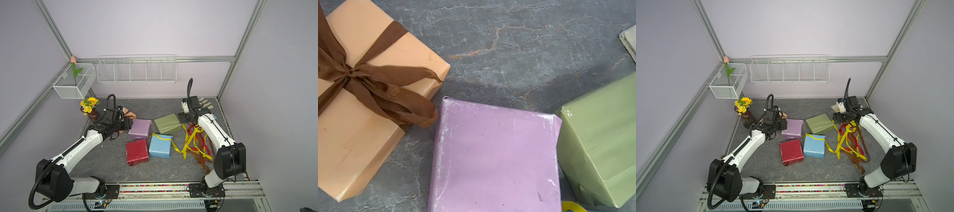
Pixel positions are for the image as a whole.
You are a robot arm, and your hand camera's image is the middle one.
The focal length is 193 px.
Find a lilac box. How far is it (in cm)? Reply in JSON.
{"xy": [492, 172], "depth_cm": 18.8}
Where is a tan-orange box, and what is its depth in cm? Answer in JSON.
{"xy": [338, 131], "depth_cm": 18.0}
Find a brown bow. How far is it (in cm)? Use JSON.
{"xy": [348, 72], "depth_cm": 18.6}
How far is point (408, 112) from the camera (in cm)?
19.9
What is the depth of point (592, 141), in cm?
25.0
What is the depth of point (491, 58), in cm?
32.0
